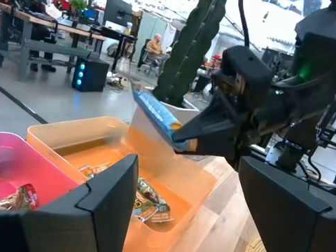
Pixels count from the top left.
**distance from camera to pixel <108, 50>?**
About 436.5 cm.

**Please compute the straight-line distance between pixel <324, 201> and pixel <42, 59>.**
About 394.2 cm.

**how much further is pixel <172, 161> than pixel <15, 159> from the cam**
About 11.6 cm.

